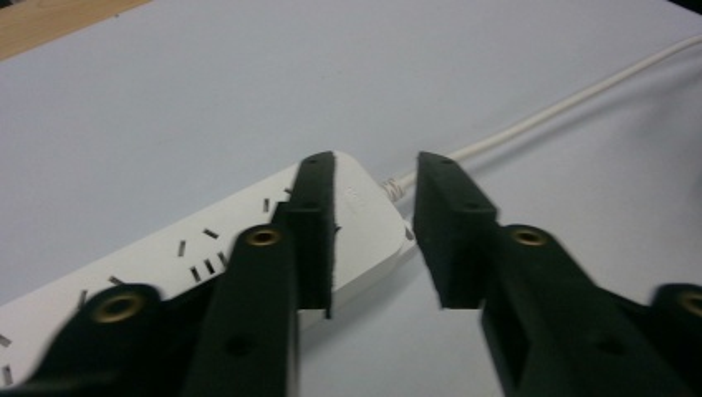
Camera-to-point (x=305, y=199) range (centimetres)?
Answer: around 8.7 cm
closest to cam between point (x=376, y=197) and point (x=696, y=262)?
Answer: point (x=376, y=197)
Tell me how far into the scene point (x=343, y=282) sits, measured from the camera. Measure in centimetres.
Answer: around 15.6 cm
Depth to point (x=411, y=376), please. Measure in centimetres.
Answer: around 16.6 cm
